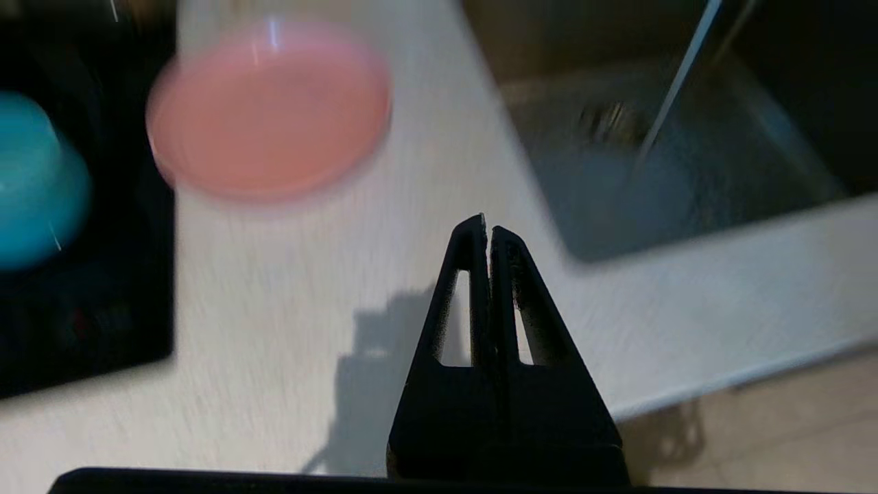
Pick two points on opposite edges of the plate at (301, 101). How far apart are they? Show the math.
Actual size ≈ 20.8 cm
Endpoints: (156, 159), (387, 67)
Size in pixels = √((387 - 156)² + (159 - 67)²) = 249 px
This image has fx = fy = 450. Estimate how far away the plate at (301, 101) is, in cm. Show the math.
Depth = focal length · actual size / size in pixels = 450 · 20.8 / 249 = 37.6 cm
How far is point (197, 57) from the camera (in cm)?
41.0
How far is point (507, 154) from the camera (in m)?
0.378
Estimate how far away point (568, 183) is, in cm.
62.5
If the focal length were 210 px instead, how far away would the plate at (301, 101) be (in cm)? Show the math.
Depth = focal length · actual size / size in pixels = 210 · 20.8 / 249 = 17.5 cm
